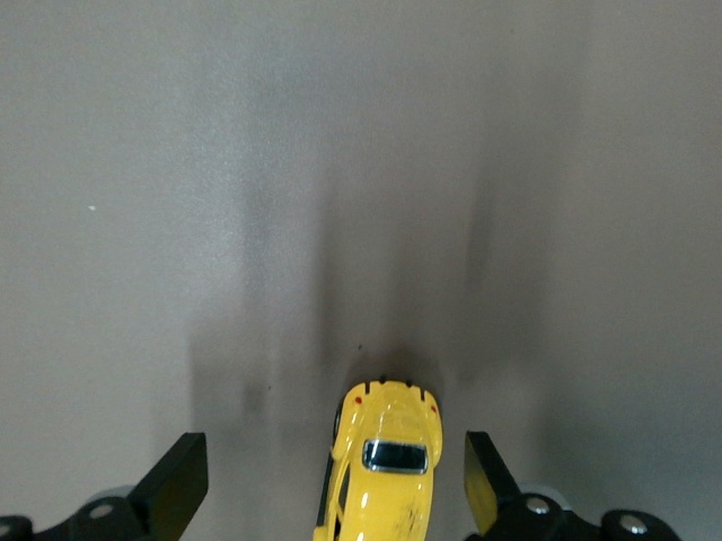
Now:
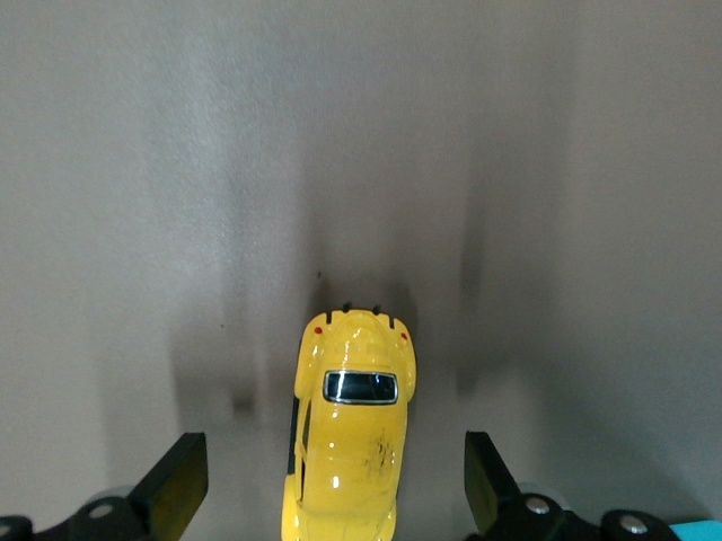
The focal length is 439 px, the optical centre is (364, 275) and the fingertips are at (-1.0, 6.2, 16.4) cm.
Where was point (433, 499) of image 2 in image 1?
out of view
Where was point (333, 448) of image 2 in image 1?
[368, 512]
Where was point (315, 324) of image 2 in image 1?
[355, 393]
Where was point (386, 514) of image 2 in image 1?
out of view
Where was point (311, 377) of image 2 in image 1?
[350, 442]
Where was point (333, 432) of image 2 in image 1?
[369, 497]
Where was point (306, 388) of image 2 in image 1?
[345, 452]
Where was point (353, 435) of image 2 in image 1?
[387, 501]
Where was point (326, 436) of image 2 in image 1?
[362, 500]
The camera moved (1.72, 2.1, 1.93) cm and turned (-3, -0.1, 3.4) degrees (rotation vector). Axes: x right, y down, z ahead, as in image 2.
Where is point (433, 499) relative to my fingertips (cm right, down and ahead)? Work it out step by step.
Same point in image 1: out of view, so can't triangulate
Depth ≈ 19.8 cm
Right of the camera = (x - centre x) · depth / focal length = (433 - 364) · 19.8 / 439 = 3.1 cm
Down from the camera = (y - centre y) · depth / focal length = (499 - 275) · 19.8 / 439 = 10.1 cm
From the fingertips = (right, down, depth) - fingertips = (3.1, 10.1, 19.8) - (-1.0, 6.2, 16.4) = (4.1, 3.9, 3.4) cm
Between the fingers? no
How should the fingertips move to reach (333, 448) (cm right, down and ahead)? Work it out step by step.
Same point in image 1: (368, 512)
Lens distortion: small
Corrected for the turn = (368, 512) rotated by (3, 0.1, -3.4) degrees = (382, 482)
Parallax in x = 382 - 333 = 49 px
Pixels from centre = 382 - 364 = 18 px
Depth = (focal length · move right - pixels from centre · move ahead) / parallax = (439 · 1.72 - 18 · 1.93) / 49 = (755.08 - 34.74) / 49 = 720.34 / 49 = 14.7 cm
Right of the camera = (x - centre x) · depth / focal length = (333 - 364) · 14.7 / 439 = -1.0 cm
Down from the camera = (y - centre y) · depth / focal length = (448 - 275) · 14.7 / 439 = 5.8 cm
From the fingertips = (right, down, depth) - fingertips = (-1.0, 5.8, 14.7) - (-1.0, 6.2, 16.4) = (0.0, -0.4, -1.7) cm
Between the fingers? yes
